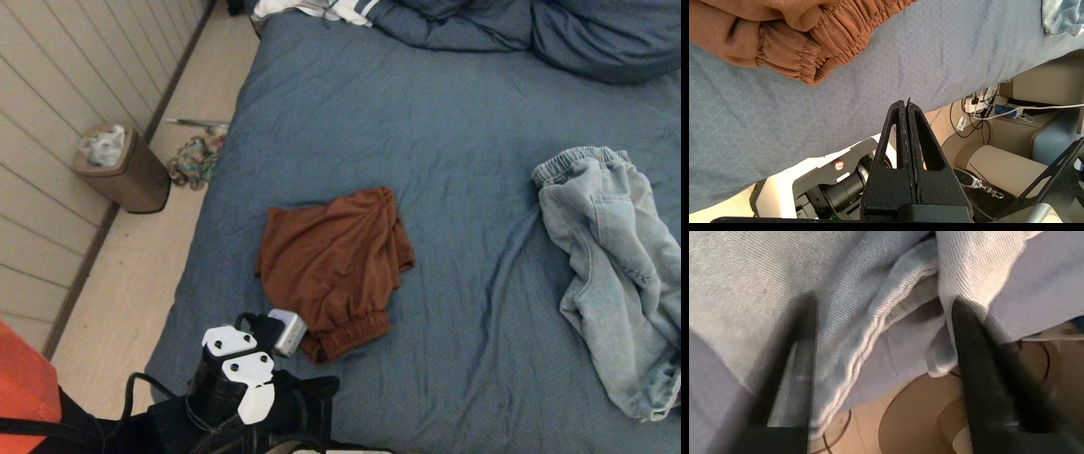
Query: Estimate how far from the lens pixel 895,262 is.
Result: approx. 176 mm
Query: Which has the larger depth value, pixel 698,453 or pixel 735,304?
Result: pixel 698,453
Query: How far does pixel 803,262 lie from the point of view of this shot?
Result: approx. 166 mm
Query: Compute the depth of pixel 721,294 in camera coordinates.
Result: approx. 157 mm
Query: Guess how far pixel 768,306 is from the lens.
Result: approx. 168 mm
